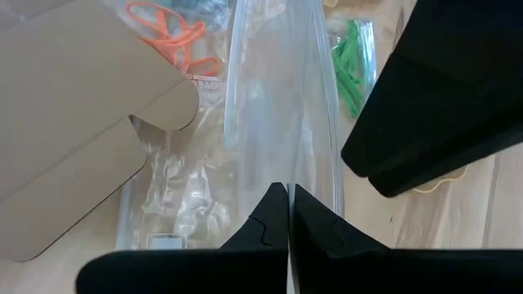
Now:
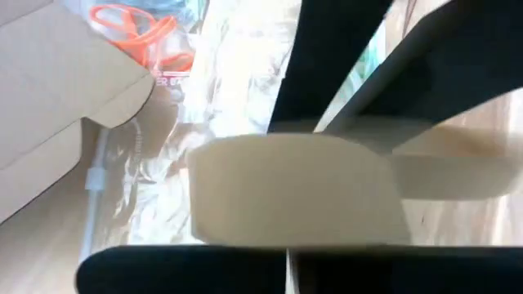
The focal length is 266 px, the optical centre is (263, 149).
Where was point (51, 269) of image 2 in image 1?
[89, 249]
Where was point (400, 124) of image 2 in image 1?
moved
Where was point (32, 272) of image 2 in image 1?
[72, 251]
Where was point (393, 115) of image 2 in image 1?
moved
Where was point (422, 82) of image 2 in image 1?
moved
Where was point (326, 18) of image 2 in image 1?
moved
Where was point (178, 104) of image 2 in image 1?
[205, 107]
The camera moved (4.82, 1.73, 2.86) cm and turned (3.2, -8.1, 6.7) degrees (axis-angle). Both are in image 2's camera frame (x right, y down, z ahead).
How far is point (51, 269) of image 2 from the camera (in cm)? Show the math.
In image 1: (89, 249)
Lens distortion: small
Corrected for the turn = (89, 249) rotated by (-3.2, 8.1, -6.7) degrees = (148, 275)
Shift in x = 148 − 51 = 97 px
Pixels from centre = 148 − 263 = -115 px
Depth = (focal length × move right − pixels from centre × move ahead) / shift = (266 × 4.82 − (-115) × 2.86) / 97 = (1282.12 − (-328.9)) / 97 = 1611.02 / 97 = 16.6 cm
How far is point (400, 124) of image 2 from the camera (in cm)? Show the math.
In image 1: it moved, so can't triangulate
Depth by eye ≈ 6.7 cm
